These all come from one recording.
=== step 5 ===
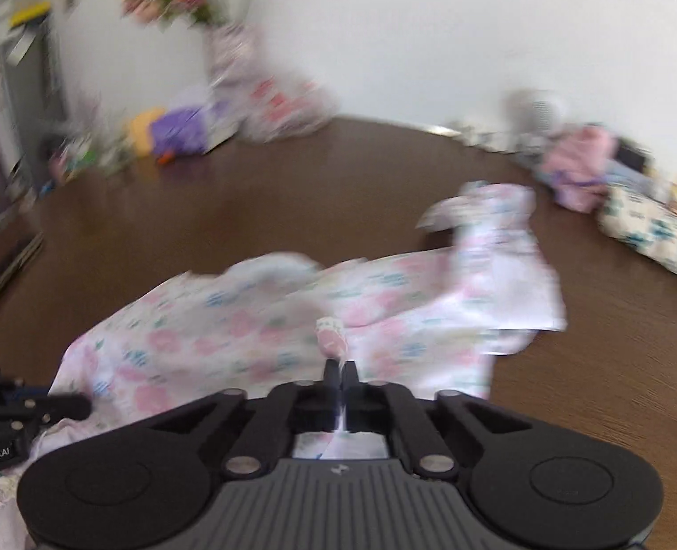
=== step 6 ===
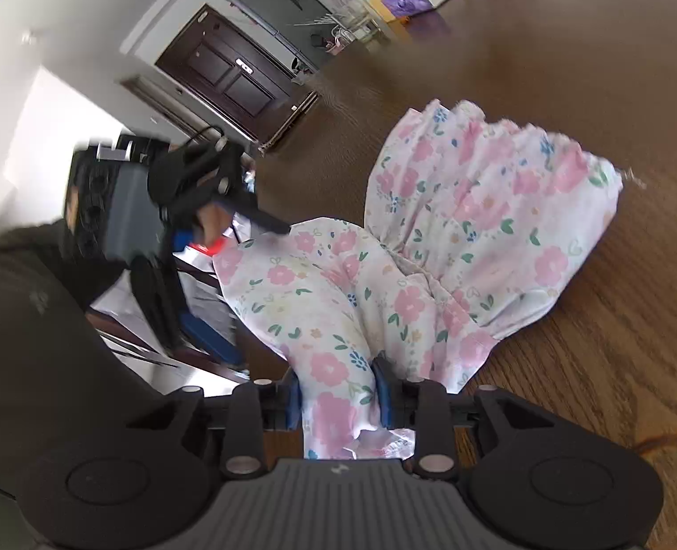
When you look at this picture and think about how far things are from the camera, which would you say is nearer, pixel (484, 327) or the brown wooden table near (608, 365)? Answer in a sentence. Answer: The closer one is the brown wooden table near (608, 365).
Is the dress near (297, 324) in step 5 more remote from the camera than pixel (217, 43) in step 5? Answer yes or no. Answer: no
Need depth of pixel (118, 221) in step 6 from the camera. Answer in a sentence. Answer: It's about 212 millimeters away.
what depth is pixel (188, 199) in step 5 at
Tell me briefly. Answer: 377 millimeters, roughly.
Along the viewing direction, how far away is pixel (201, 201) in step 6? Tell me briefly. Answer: Looks like 201 millimeters.
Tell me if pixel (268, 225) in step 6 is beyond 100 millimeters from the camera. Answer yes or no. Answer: yes
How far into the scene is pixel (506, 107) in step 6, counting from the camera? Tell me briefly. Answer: Looks like 217 millimeters.
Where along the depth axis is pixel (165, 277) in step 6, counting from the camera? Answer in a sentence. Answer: Its depth is about 227 millimeters.
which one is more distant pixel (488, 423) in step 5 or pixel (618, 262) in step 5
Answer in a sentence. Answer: Pixel (618, 262) in step 5 is the farther one.
